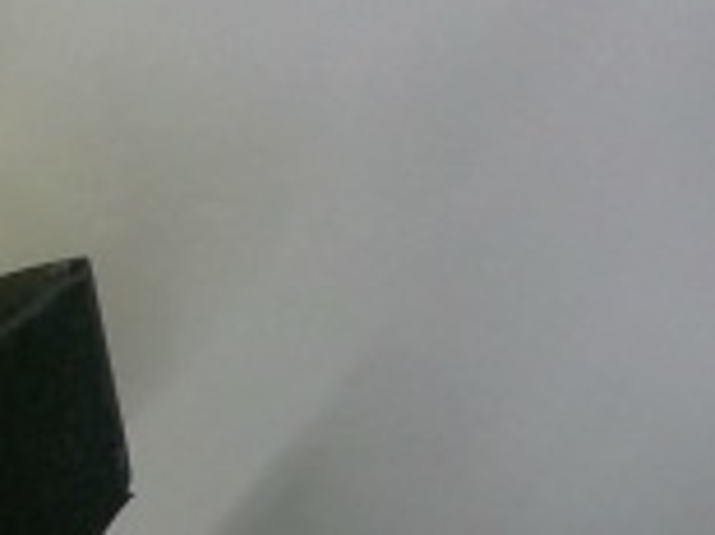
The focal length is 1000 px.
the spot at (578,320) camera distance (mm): 122
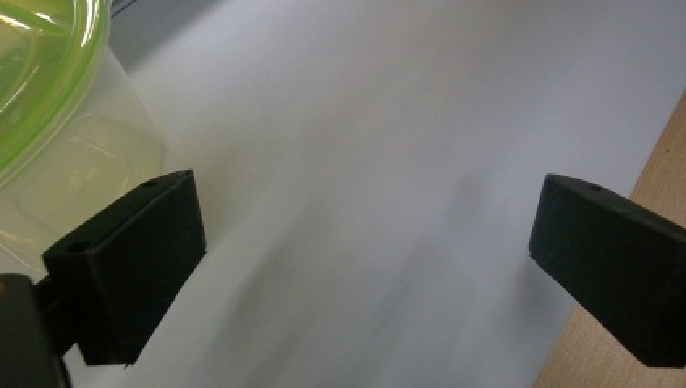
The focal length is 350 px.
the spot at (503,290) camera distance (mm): 114
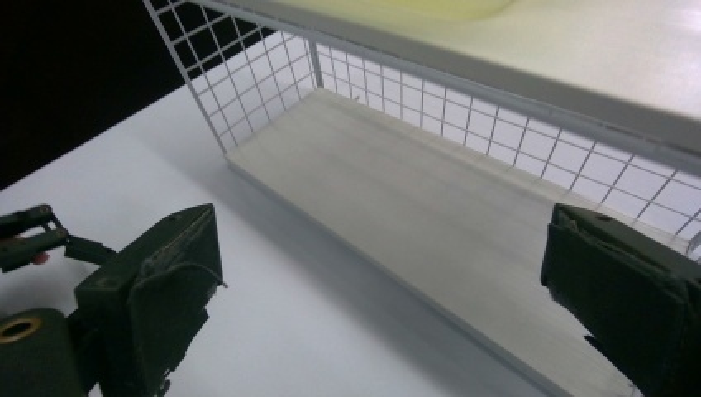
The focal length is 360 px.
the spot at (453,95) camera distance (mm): 431
